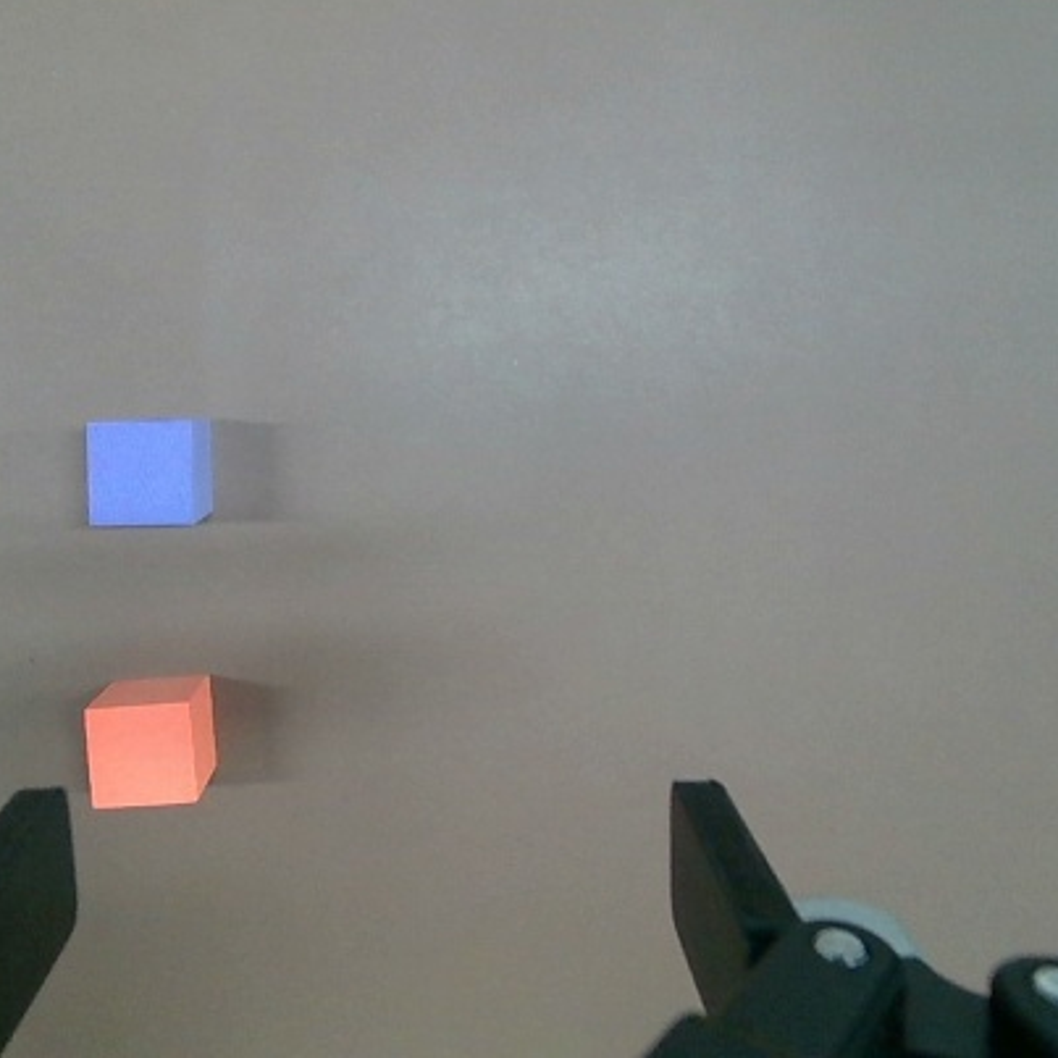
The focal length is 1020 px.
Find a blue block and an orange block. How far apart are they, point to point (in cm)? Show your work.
Blue block: pixel (150, 465), depth ~ 58.0 cm
Orange block: pixel (150, 736), depth ~ 59.1 cm
Difference in the image plane ~ 15.8 cm
Depth difference = 59.1 - 58.0 = 1.1 cm
Total distance = sqrt(difference in the image plane**2 + depth difference**2) = sqrt(15.8**2 + 1.1**2) = 15.8 cm
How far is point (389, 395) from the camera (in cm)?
64.6
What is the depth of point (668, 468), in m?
0.653
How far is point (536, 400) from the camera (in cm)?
64.8
